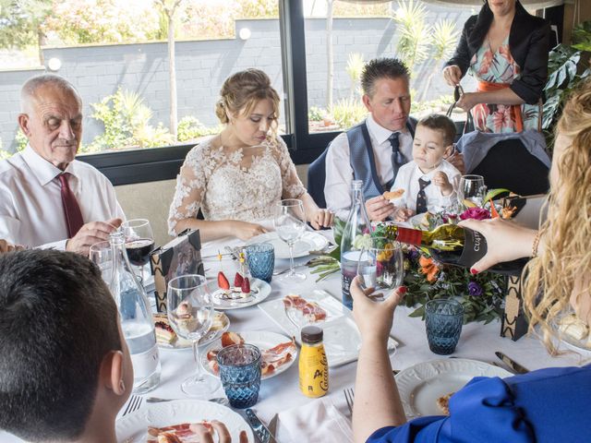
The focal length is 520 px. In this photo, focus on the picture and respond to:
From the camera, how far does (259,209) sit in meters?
2.71

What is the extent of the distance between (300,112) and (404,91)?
3.83 feet

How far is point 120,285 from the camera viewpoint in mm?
1252

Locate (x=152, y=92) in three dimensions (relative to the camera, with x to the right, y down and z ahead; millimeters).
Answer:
(-937, -846, 3424)

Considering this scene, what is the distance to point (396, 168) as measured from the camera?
282 cm

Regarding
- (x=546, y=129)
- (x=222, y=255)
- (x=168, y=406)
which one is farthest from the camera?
(x=546, y=129)

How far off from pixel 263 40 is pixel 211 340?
279 cm

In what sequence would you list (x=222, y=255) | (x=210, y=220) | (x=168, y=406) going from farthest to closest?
(x=210, y=220) → (x=222, y=255) → (x=168, y=406)

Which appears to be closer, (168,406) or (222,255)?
(168,406)

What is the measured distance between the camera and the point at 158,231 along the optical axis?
346cm

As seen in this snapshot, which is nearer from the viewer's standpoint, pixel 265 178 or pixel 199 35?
pixel 265 178

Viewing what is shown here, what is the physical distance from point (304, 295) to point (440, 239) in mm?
416

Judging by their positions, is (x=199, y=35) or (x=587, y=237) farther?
(x=199, y=35)

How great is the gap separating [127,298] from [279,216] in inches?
24.0

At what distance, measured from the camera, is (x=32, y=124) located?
2.11 metres

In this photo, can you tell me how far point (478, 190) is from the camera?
179 cm

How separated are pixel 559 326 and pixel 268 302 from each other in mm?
744

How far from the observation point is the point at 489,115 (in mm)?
3352

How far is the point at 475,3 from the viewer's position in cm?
260

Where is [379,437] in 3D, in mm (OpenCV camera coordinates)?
(132, 340, 822)

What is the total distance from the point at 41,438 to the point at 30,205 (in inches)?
63.4

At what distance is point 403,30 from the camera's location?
13.2 feet

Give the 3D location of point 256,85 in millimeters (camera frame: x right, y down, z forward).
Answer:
(-194, -674, 2582)
